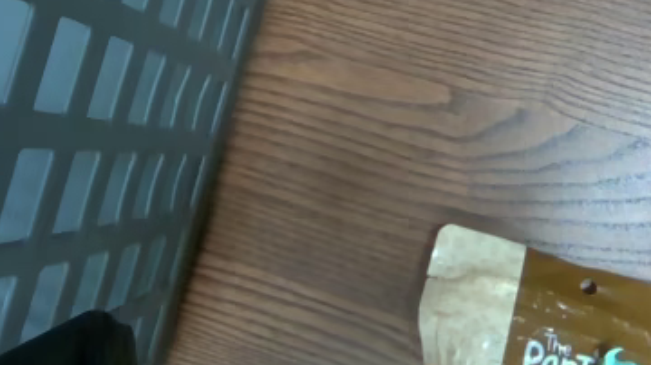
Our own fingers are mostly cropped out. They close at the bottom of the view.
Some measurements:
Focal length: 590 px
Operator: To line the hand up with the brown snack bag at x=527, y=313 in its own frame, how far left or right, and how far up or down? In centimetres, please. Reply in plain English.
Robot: Aligning the claw with the brown snack bag at x=527, y=313 in the gripper's frame takes 5.4 centimetres to the right and 11.9 centimetres down.
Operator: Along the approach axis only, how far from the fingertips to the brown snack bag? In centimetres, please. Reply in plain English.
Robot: In the pointing direction, the distance still to close between the jaws and the brown snack bag is 13.8 centimetres.
